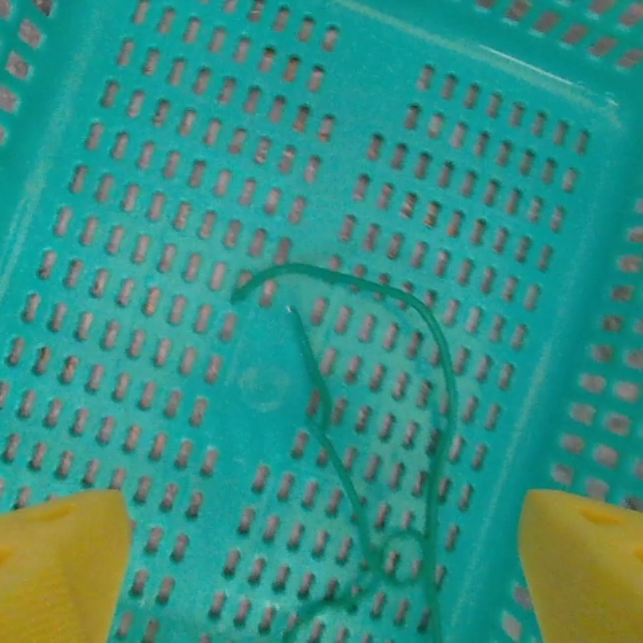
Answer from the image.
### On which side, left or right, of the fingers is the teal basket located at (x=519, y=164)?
right

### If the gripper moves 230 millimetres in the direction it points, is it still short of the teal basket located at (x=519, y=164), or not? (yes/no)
no

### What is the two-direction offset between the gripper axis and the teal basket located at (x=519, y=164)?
right: 69 millimetres and up: 42 millimetres

